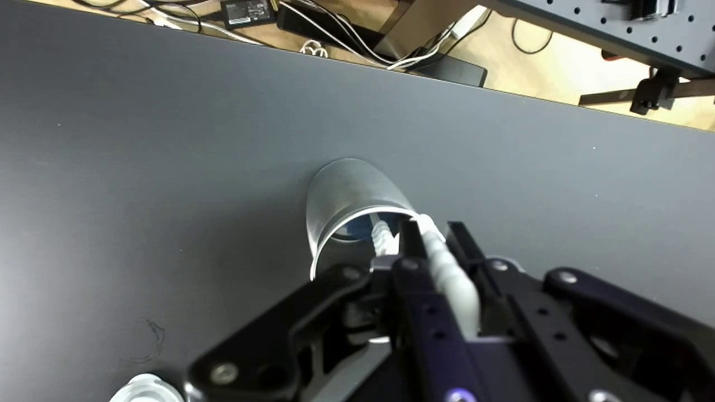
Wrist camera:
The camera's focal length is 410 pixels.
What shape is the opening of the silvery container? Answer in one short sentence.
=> The opening of the container is round.
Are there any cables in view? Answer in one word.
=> Yes
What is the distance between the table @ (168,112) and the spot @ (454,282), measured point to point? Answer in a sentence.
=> distance from the table @ (168,112) to the spot @ (454,282) is roughly 39.3 centimeters
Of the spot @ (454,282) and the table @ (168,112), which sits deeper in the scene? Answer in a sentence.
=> Of the spot @ (454,282) and the table @ (168,112), the more distant from the viewpoint is the table.
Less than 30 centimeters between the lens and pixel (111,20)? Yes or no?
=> No.
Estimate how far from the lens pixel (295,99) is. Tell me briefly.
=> The z-distance from the camera to pixel (295,99) is 43.8 centimeters.
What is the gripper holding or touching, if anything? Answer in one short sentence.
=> The gripper's white-wrapped fingertips are at the rim of a silvery, cup-like container.
